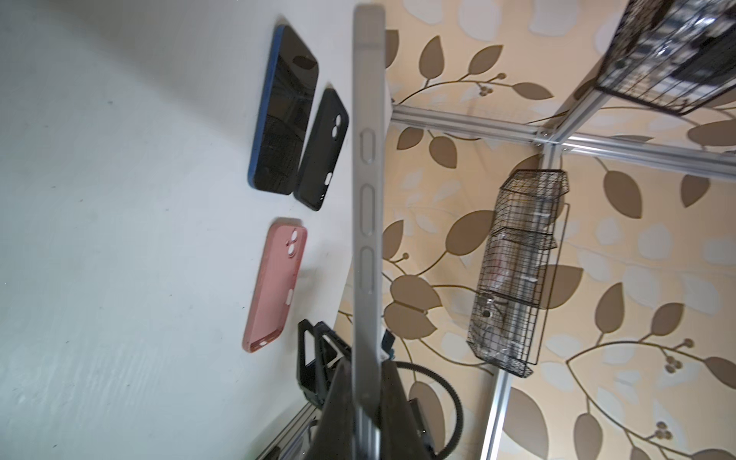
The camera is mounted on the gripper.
The phone near (x=285, y=115) is how far from the camera? Round it.
About 0.27 m
How much distance separates the camera from point (x=428, y=86)? Round it.
About 0.61 m
Depth of point (x=208, y=421) from the viewer? Round it.
About 0.27 m
Estimate the distance that separates point (x=559, y=260) and point (x=185, y=138). Round it.
About 0.73 m
